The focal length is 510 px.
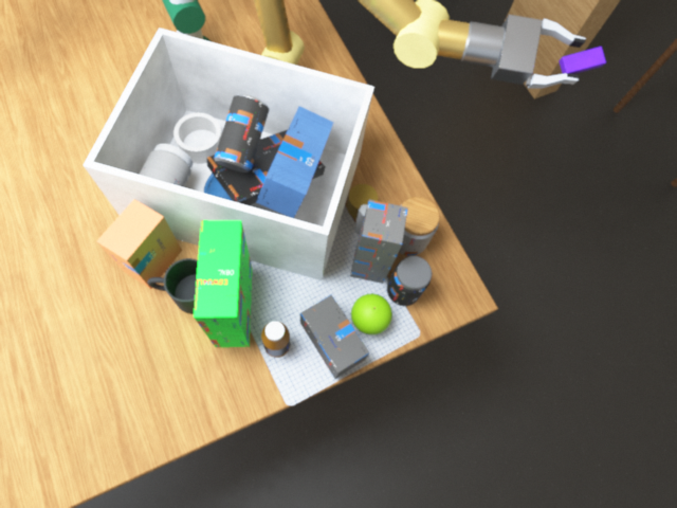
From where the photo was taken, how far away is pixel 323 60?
1200 millimetres

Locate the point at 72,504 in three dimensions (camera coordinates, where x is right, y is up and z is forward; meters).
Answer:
(-0.428, -0.402, 0.824)

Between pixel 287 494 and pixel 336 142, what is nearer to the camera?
pixel 336 142

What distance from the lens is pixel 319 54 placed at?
1.206 meters

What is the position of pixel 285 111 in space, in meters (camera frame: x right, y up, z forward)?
(-0.107, 0.284, 1.024)

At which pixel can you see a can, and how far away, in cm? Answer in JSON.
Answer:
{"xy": [241, 132], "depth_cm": 87.1}

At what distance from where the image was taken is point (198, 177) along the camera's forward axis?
1.057 meters

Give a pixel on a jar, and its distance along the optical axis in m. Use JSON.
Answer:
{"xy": [419, 224], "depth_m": 0.937}

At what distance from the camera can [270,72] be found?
931 mm

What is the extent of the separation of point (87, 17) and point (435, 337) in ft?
3.510

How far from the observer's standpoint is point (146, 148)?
3.214ft

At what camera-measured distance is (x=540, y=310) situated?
1768 mm

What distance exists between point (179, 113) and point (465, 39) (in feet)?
1.992

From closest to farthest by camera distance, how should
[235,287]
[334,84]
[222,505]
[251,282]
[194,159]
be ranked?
[235,287] < [334,84] < [251,282] < [194,159] < [222,505]

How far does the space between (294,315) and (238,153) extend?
0.315 meters

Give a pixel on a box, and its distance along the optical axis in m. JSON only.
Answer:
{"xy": [223, 284], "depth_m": 0.758}

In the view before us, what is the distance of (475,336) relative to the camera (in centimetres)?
171.7

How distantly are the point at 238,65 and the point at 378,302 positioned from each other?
501 mm

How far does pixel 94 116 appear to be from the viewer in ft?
3.596
